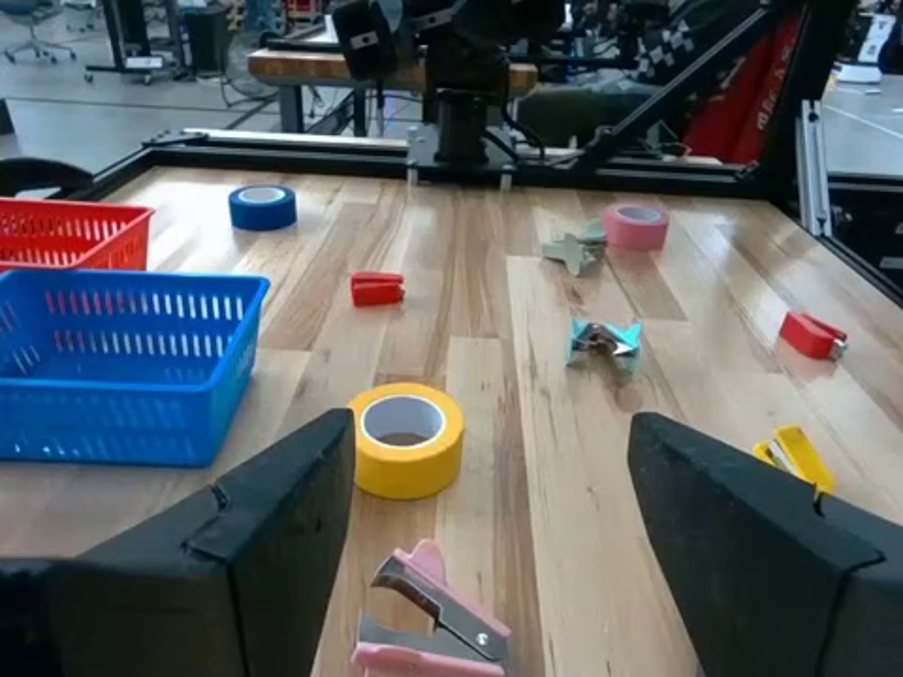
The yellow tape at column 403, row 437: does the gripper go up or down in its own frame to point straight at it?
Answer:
Shift down.
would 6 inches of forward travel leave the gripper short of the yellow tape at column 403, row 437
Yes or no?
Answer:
yes
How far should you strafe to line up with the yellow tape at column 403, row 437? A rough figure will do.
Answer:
Looks like 3 centimeters left.
